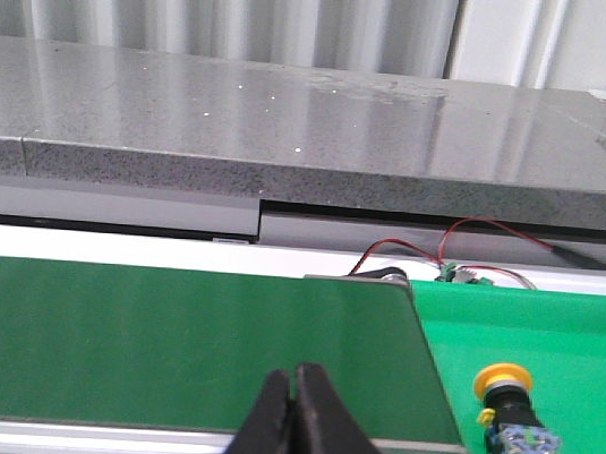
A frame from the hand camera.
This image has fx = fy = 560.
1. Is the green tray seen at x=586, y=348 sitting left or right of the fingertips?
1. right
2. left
1. right
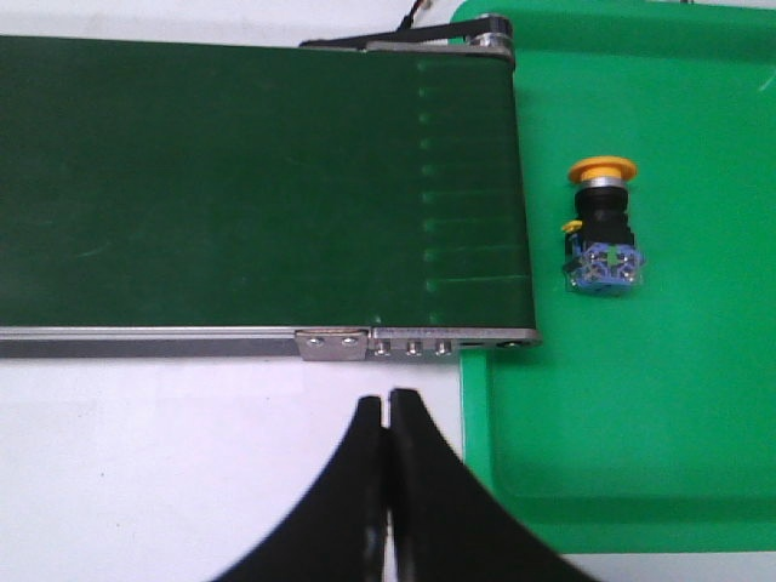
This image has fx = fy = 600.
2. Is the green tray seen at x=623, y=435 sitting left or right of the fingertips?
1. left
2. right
2. right
